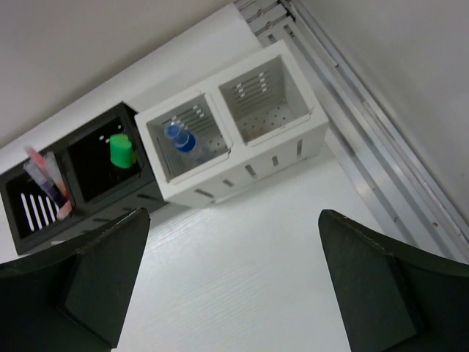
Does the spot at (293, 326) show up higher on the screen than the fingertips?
No.
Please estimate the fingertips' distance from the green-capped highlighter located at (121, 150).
20.8 cm.
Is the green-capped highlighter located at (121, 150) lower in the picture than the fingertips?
No.
